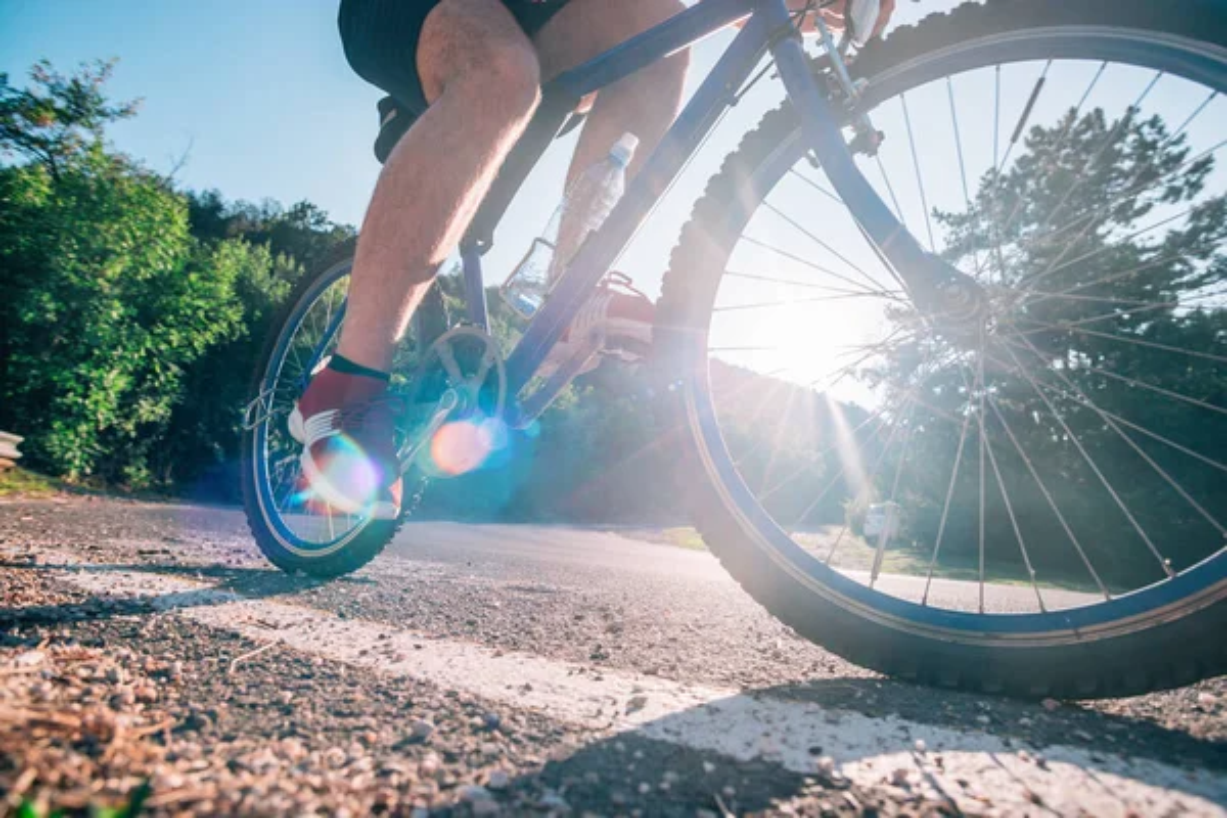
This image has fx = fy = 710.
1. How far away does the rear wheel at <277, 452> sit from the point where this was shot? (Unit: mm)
1371 millimetres.
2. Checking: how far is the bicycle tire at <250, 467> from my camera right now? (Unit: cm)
131.8 centimetres.
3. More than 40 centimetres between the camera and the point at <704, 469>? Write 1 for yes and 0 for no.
1
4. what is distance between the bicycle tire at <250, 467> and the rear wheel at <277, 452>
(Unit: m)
0.063 metres.
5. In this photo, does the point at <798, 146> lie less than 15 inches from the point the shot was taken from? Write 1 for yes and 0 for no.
0
